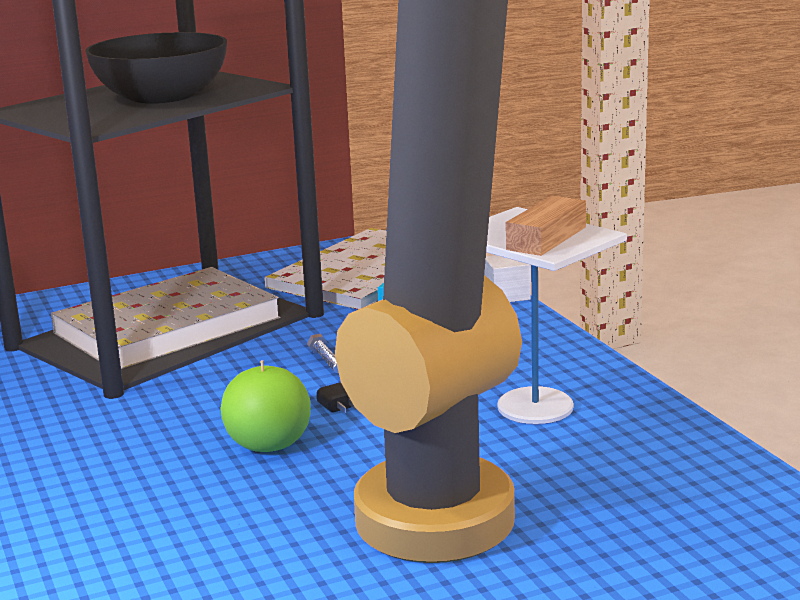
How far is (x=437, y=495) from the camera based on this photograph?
3.624 ft

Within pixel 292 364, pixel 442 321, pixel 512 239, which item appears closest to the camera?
pixel 442 321

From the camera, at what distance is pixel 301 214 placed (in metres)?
1.558

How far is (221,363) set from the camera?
1.488 metres

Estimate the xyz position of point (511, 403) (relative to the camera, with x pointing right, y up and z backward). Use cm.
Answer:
(10.9, -10.1, -134.8)

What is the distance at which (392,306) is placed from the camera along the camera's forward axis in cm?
105.2

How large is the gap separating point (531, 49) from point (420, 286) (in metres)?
3.777

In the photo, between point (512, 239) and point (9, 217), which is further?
point (9, 217)

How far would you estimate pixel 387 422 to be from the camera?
107.6 centimetres

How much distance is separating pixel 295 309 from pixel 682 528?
62.2 centimetres

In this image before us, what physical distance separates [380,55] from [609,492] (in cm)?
350.7

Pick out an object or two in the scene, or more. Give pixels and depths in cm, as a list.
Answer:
- bolt (323, 350): 147.4 cm
- bowl (158, 72): 141.0 cm

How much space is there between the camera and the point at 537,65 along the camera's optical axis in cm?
471.6

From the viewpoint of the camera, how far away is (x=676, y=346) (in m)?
3.785

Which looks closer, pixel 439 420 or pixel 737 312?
pixel 439 420

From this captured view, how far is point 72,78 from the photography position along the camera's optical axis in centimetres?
129.4

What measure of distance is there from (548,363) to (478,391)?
1.206ft

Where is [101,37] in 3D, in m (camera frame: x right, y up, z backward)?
(-0.424, 0.373, -1.954)
